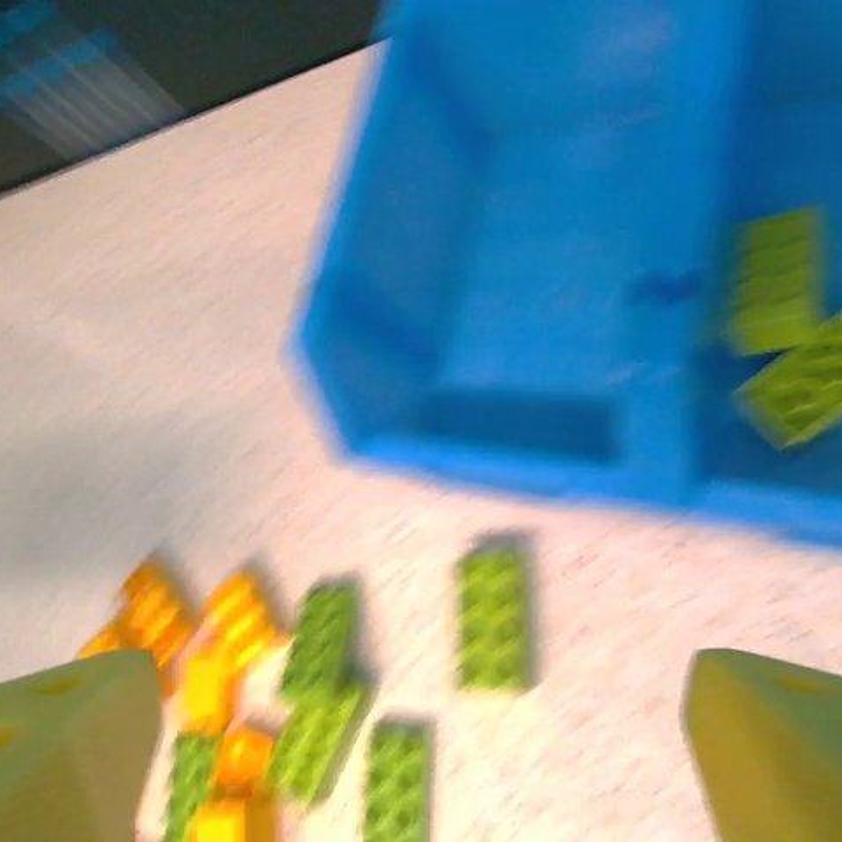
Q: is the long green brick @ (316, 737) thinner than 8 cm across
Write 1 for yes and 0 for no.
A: 1
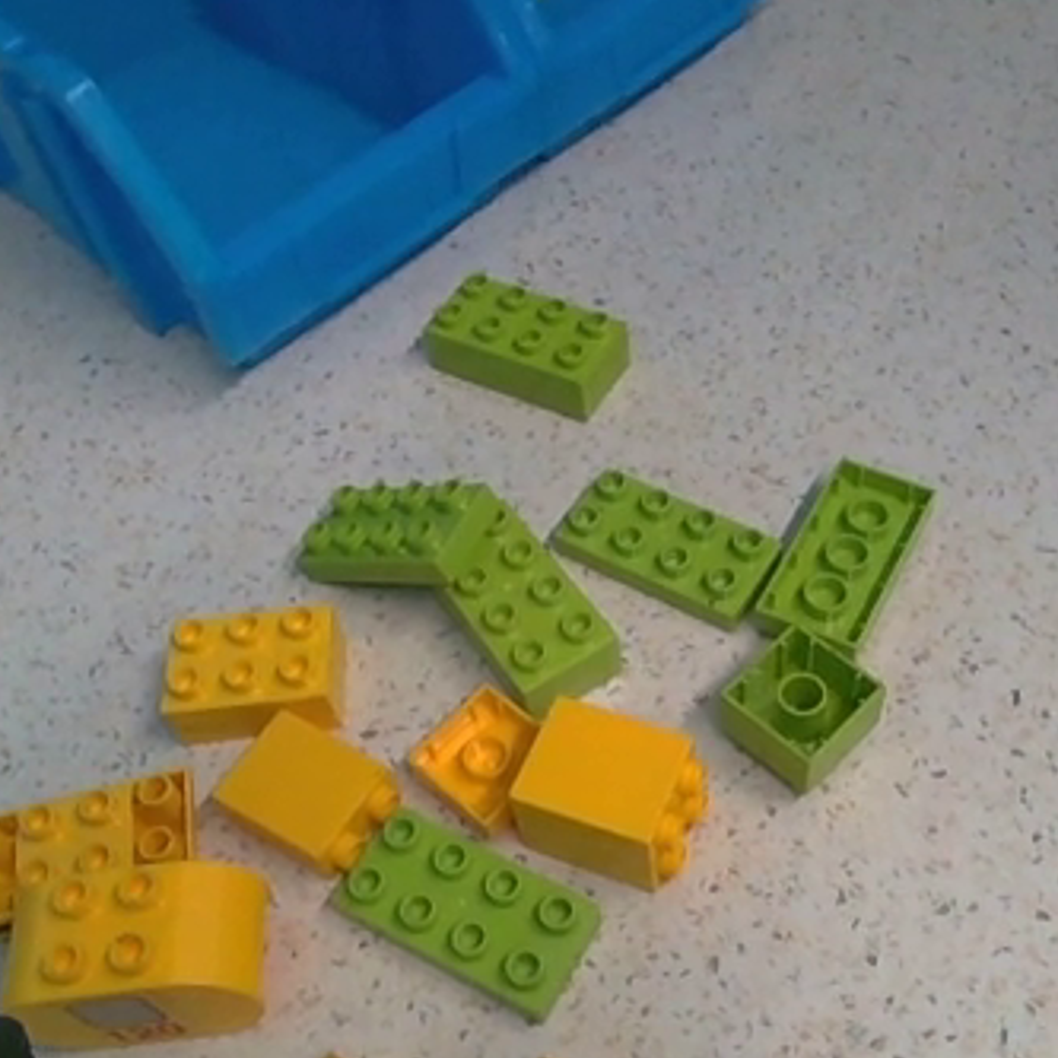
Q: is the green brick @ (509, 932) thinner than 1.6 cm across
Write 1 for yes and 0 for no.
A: 0
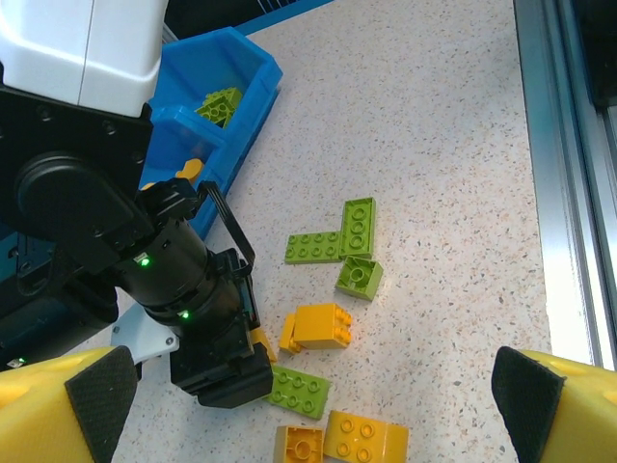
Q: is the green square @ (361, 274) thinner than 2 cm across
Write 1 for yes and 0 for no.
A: 0
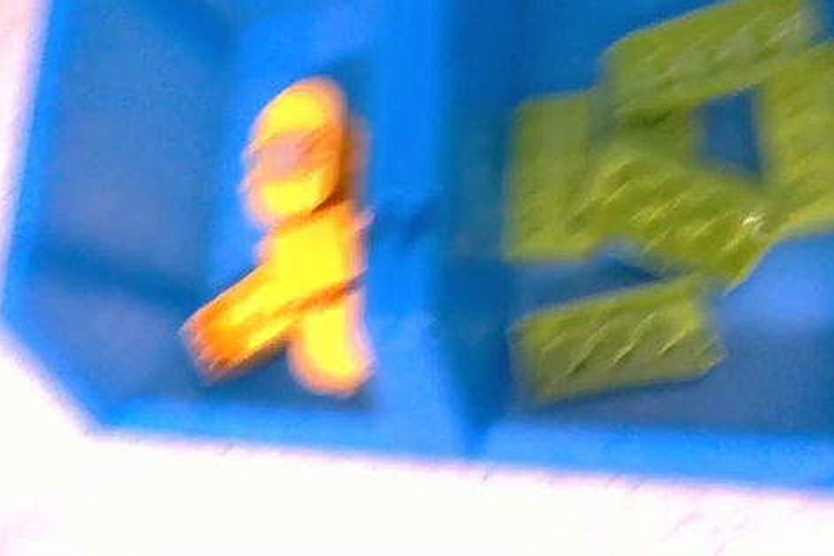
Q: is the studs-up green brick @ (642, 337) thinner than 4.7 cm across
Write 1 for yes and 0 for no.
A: 1
